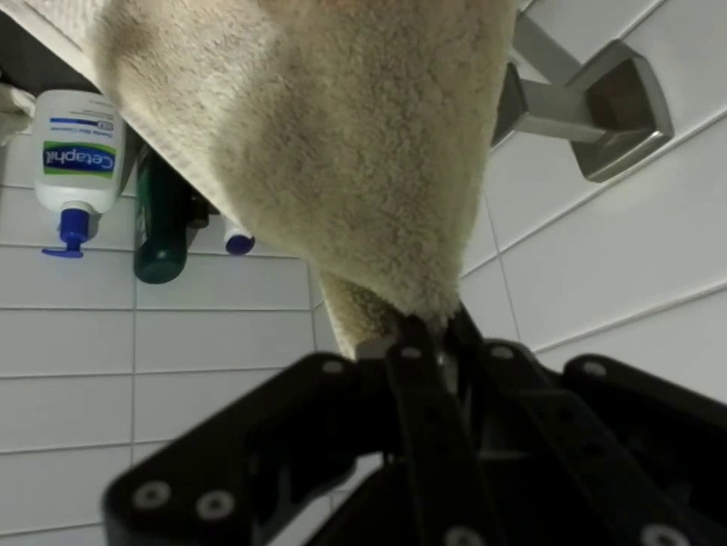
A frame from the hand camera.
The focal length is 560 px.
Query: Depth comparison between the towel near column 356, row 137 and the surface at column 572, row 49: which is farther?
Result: The surface at column 572, row 49
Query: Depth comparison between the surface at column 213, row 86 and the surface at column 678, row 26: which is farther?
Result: The surface at column 678, row 26
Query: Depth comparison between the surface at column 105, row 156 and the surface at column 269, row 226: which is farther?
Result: The surface at column 105, row 156
